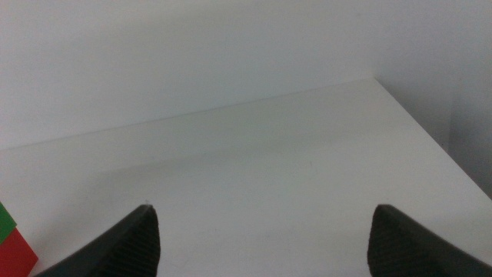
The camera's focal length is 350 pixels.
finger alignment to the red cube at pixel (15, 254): left 9.3 inches, down 6.2 inches
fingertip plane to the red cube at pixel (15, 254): 7.3 inches
